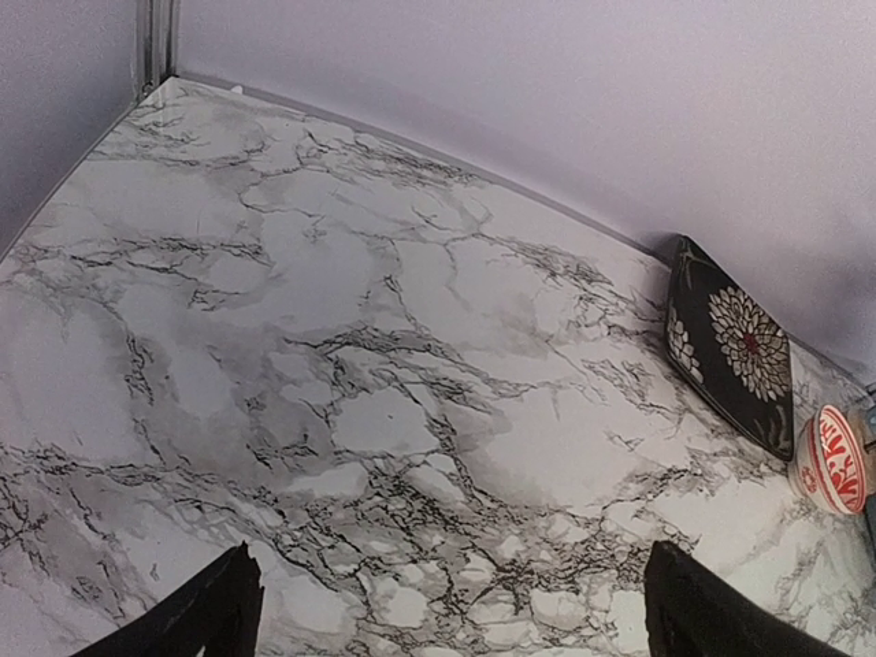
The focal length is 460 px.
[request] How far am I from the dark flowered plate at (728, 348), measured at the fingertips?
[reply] 42.2 cm
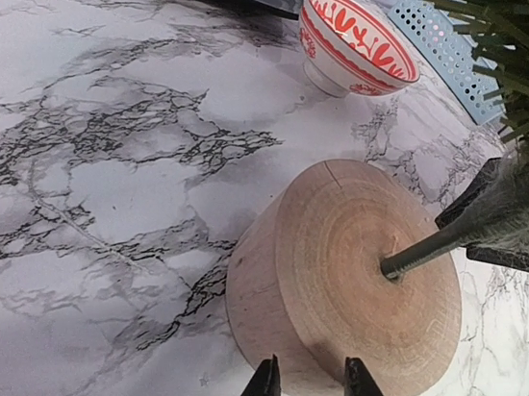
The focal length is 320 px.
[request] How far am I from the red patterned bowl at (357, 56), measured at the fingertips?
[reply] 18.6 cm
